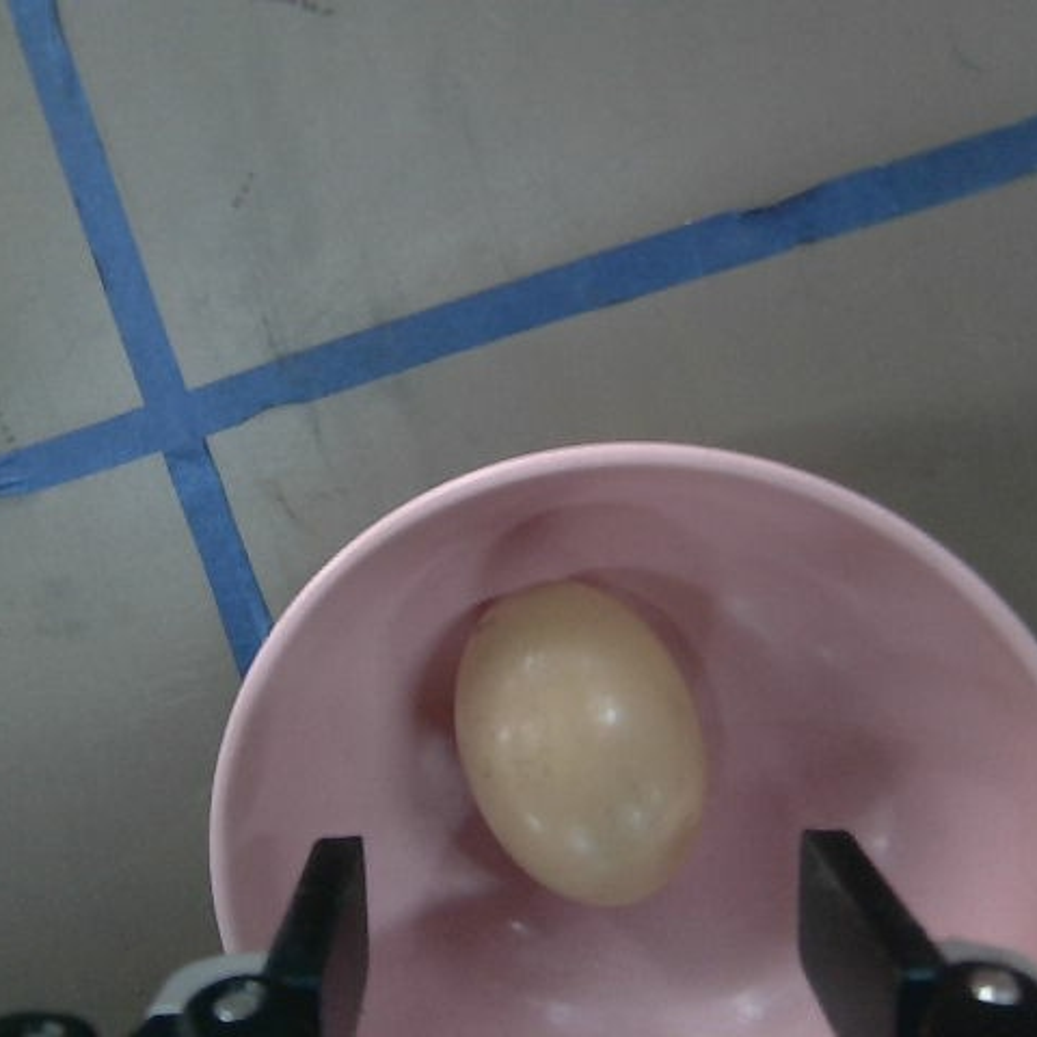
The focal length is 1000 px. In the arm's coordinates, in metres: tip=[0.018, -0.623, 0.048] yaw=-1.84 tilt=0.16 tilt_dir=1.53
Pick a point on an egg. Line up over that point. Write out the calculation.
Egg: at (577, 724)
Where the gripper would land: (582, 849)
Gap right in the image ~ -0.001 m
Gap up in the image ~ 0.022 m
Image right, in the arm's axes = (cos(yaw), sin(yaw)) = (cos(-1.84), sin(-1.84)) = (-0.266, -0.964)
Image up, in the arm's axes = (-sin(yaw), cos(yaw)) = (0.964, -0.266)
Move = gap right * image right + gap up * image up = -0.001 * (-0.266, -0.964) + 0.022 * (0.964, -0.266) = (0.021, -0.005) m
Goal = tip + move = (0.018, -0.623) + (0.021, -0.005) = (0.039, -0.628) m
Length of the move = sqrt(0.021**2 + (-0.005)**2) = 0.022 m
Already lined up (within 0.02 m)? 0.022 >= 0.02, so no
